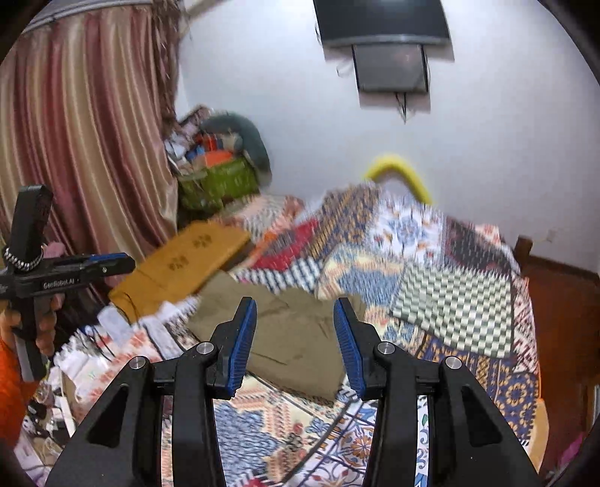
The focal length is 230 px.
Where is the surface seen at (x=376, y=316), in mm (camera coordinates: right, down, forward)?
(141, 114, 361)

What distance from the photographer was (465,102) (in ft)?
2.602

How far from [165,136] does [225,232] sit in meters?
1.330

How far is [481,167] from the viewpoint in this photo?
94.2cm

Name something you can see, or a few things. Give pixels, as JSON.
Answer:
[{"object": "striped curtain", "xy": [75, 149]}]

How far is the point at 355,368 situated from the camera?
71mm

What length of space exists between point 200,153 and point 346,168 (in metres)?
1.023

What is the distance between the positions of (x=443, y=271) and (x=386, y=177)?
39.32 inches

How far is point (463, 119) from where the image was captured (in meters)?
0.859

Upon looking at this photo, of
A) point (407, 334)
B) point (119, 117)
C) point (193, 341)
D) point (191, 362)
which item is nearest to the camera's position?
point (191, 362)

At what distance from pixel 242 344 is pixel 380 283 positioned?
1.262 feet

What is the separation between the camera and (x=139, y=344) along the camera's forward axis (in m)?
0.371

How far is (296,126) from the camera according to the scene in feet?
4.567

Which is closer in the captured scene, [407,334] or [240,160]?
[407,334]

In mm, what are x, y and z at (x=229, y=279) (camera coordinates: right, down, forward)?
(-140, 68, 497)

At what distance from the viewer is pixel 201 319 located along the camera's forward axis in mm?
400

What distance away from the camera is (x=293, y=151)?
1.514 metres

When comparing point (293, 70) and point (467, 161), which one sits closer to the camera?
point (467, 161)
